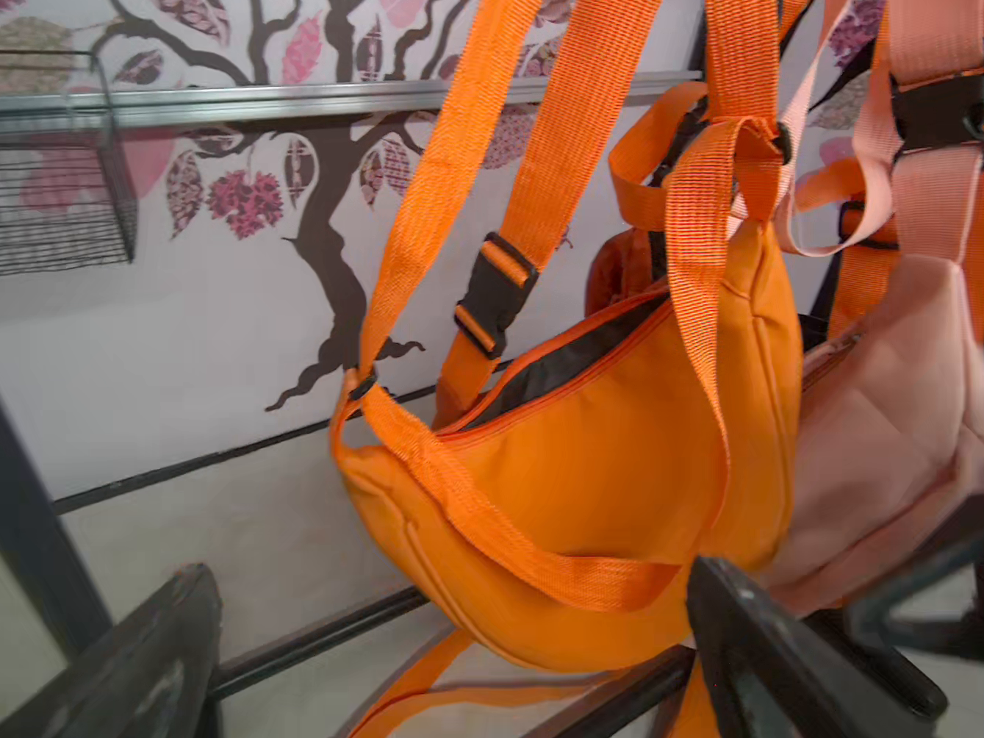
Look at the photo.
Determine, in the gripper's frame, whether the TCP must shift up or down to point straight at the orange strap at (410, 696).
Down
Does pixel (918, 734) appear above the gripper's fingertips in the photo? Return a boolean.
False
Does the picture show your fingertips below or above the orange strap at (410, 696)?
Above
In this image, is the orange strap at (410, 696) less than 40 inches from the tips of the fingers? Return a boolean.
True
